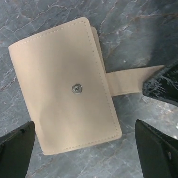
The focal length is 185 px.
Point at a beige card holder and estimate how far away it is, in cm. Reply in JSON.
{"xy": [65, 83], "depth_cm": 15.5}
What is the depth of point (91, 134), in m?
0.161
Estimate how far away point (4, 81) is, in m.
0.178
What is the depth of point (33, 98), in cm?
16.1
